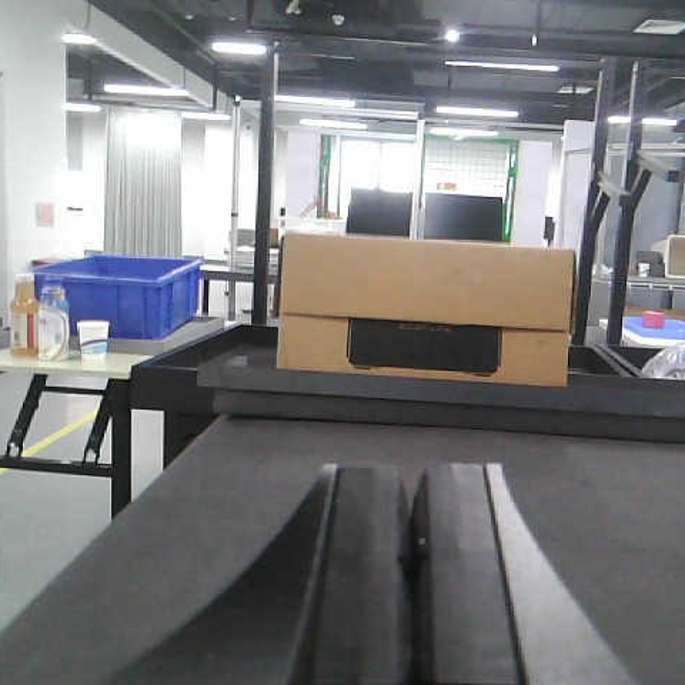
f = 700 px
<question>Is the blue bin at (117, 294) closer to the image's left edge than to its right edge?
A. yes
B. no</question>
<answer>A. yes</answer>
<question>Someone directly in front of the camera, looking back at it, wants to face the bottle at (24, 318). Should they turn right or left?
A. right
B. left</question>
<answer>A. right</answer>
<question>Is the blue bin at (117, 294) closest to the left or right edge of the photo?
A. right
B. left</question>
<answer>B. left</answer>
